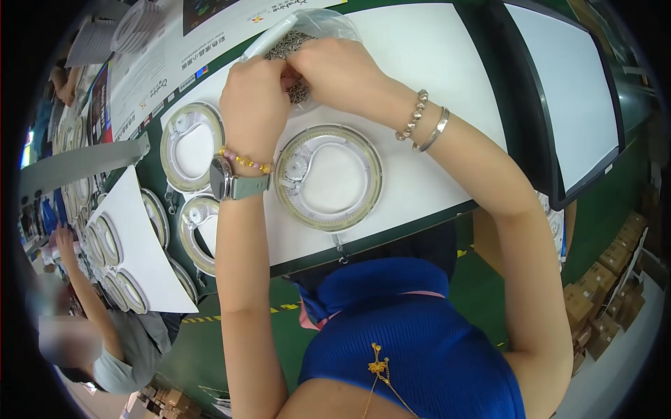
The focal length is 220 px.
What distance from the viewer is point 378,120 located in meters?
0.170

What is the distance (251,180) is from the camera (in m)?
0.164

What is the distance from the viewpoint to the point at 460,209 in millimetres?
287

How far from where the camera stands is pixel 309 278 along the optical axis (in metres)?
0.456

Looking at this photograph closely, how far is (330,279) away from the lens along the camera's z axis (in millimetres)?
415

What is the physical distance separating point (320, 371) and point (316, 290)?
0.251 meters

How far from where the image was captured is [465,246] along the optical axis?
1144 mm

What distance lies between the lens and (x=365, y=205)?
0.257 meters

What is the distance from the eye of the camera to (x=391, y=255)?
1.278ft

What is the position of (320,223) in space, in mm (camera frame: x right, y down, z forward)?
(-34, 9, 265)

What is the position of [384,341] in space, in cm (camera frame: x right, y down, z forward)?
(3.9, 13.2, 19.3)

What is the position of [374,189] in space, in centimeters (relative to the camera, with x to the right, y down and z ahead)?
(3.1, -3.1, 25.2)

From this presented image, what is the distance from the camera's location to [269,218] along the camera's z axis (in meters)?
0.292
